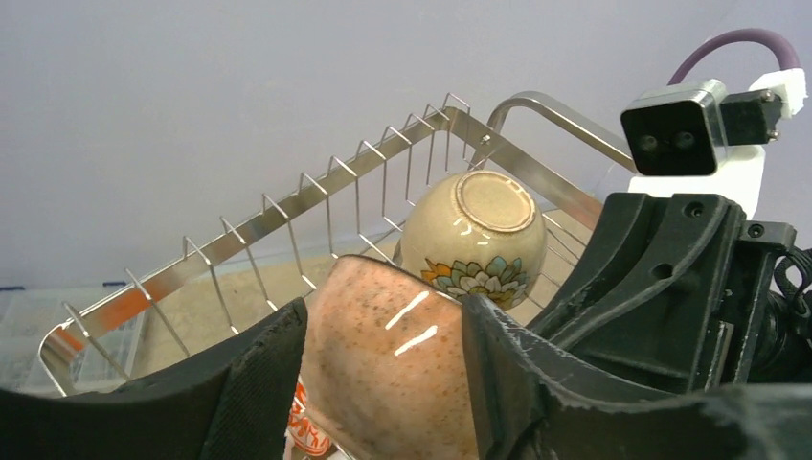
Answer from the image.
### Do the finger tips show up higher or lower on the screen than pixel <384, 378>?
higher

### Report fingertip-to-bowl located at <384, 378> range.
approximately 2.7 centimeters

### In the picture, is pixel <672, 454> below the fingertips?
yes

